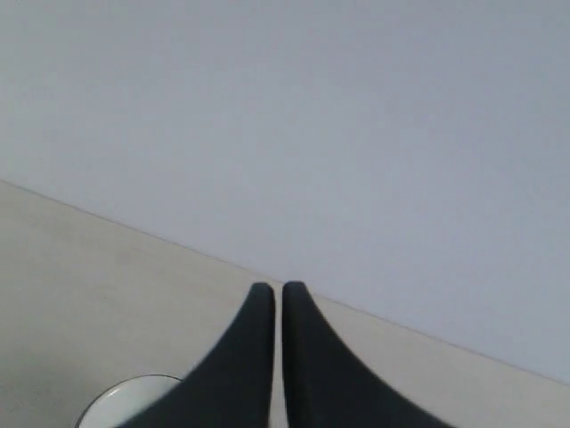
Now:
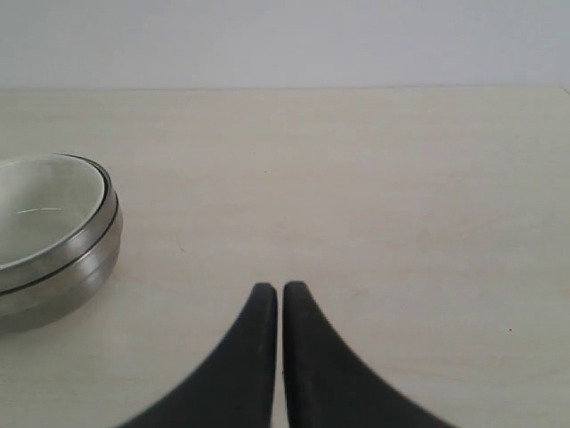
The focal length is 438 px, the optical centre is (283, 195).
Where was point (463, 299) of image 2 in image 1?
out of view
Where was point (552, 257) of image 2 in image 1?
out of view
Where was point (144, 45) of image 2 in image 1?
[274, 260]
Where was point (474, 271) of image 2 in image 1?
out of view
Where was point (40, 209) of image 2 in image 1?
out of view
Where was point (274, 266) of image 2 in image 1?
out of view
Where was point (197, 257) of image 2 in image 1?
out of view
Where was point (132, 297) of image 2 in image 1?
out of view
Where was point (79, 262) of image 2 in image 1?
out of view
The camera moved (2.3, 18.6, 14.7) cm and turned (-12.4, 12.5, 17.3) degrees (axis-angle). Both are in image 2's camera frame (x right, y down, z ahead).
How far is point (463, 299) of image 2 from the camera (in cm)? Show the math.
Match in image 1: out of view, so can't triangulate
Depth: about 33.4 cm
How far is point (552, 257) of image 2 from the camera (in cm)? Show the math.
Match in image 1: out of view, so can't triangulate
Depth: about 36.7 cm
